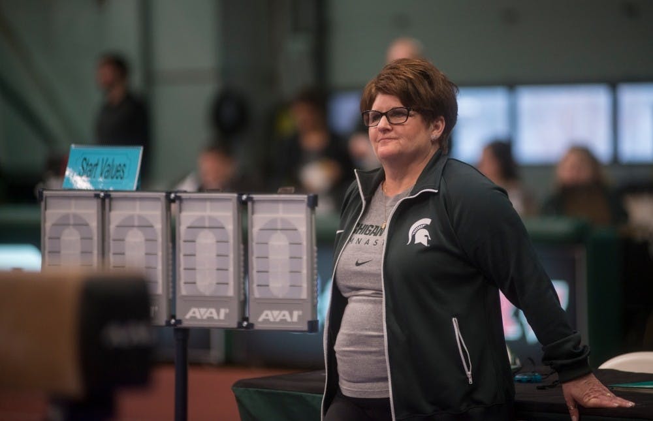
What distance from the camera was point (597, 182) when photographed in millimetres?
16656

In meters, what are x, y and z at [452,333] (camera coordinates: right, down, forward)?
(0.38, 0.37, 6.40)

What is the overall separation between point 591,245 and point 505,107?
14.3 meters

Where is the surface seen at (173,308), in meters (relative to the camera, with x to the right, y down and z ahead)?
(-0.56, 0.36, 7.74)

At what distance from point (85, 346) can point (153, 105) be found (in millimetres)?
25409

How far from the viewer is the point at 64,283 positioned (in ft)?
11.3

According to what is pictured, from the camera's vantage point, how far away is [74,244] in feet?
25.8

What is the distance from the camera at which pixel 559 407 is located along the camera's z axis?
21.8ft

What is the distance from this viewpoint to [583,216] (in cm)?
1644

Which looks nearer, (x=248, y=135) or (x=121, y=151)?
(x=121, y=151)

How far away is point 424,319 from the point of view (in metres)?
6.46

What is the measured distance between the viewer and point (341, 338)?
6.87 metres

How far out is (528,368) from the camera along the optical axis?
803cm

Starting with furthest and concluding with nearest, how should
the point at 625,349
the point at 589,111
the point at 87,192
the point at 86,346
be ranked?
the point at 589,111, the point at 625,349, the point at 87,192, the point at 86,346

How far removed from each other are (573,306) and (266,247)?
6.06 meters

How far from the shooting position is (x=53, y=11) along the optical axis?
29.6m

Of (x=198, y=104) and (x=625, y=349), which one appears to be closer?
(x=625, y=349)

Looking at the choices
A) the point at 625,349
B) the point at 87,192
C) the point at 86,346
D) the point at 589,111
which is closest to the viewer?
the point at 86,346

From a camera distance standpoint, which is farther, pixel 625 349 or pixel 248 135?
pixel 248 135

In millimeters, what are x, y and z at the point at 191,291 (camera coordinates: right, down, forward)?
(-489, 293, 7656)

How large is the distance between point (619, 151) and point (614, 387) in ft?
66.4

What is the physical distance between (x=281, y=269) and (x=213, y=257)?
272mm

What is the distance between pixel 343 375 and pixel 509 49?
858 inches
